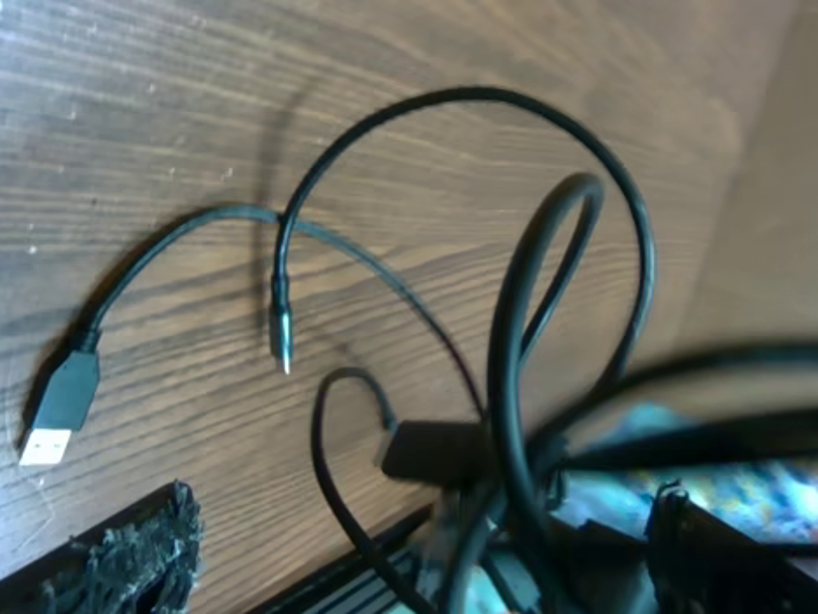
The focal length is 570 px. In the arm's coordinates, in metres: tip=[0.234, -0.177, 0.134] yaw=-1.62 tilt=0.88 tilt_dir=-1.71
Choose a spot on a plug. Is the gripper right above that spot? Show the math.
Plug: at (67, 382)
Going straight down, the gripper lands at: (63, 266)
Offset right in the picture ≈ -0.010 m
Offset up in the picture ≈ -0.038 m
Picture right, in the arm's axes = (cos(yaw), sin(yaw)) = (cos(-1.62), sin(-1.62)) = (-0.049, -0.999)
Picture up, in the arm's axes = (-sin(yaw), cos(yaw)) = (0.999, -0.049)
Move = offset right · picture right + offset up · picture up = -0.010 · (-0.049, -0.999) + (-0.038) · (0.999, -0.049) = (-0.037, 0.012) m
Goal = tip + move = (0.234, -0.177) + (-0.037, 0.012) = (0.197, -0.165) m
Length of the move = √((-0.037)² + 0.012²) = 0.039 m
Lined up (within 0.02 m)? 0.039 ≥ 0.02, so no
